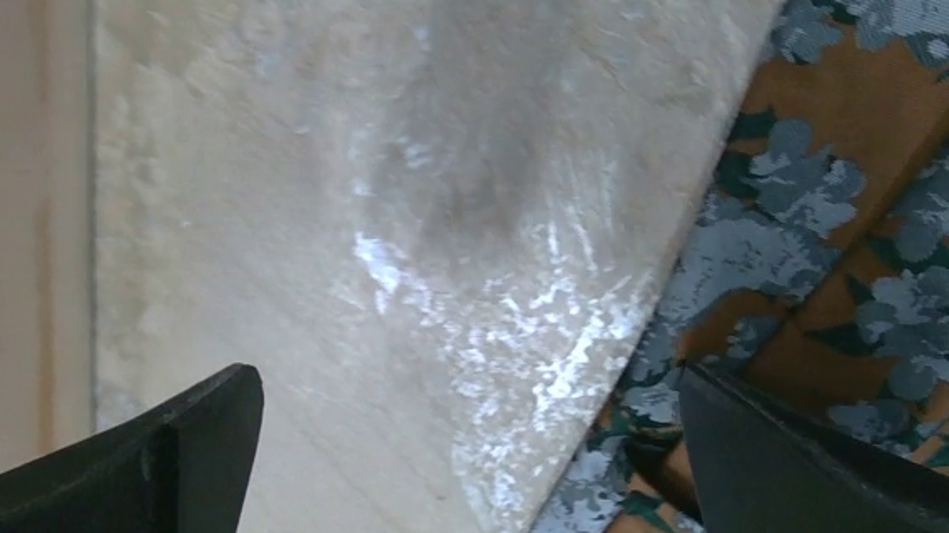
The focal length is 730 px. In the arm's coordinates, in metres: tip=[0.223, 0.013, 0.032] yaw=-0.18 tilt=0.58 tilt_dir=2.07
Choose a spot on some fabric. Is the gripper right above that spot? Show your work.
Fabric: at (934, 231)
Spot straight below the gripper: (510, 329)
Offset right in the image ~ 0.079 m
Offset up in the image ~ 0.034 m
Image right, in the arm's axes = (cos(yaw), sin(yaw)) = (cos(-0.18), sin(-0.18)) = (0.984, -0.179)
Image up, in the arm's axes = (-sin(yaw), cos(yaw)) = (0.179, 0.984)
Move = offset right * image right + offset up * image up = 0.079 * (0.984, -0.179) + 0.034 * (0.179, 0.984) = (0.084, 0.019) m
Target = tip + move = (0.223, 0.013) + (0.084, 0.019) = (0.307, 0.032) m
Distance to move = sqrt(0.084**2 + 0.019**2) = 0.086 m
Lined up (within 0.02 m)? 0.086 >= 0.02, so no
